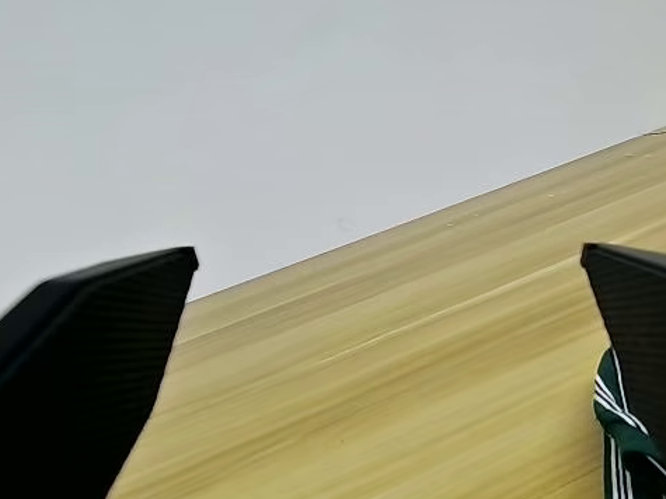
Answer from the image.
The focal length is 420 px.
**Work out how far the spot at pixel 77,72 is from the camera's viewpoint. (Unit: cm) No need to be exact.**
I'd say 54 cm.

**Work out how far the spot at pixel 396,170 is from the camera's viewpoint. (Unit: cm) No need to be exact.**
I'd say 66 cm.

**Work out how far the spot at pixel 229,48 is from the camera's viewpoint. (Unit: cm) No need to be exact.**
I'd say 57 cm.

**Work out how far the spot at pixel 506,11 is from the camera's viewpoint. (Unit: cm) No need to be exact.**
I'd say 62 cm.

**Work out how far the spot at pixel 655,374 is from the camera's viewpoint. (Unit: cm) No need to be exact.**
I'd say 7 cm.

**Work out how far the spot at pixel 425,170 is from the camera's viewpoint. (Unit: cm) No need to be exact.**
I'd say 67 cm.

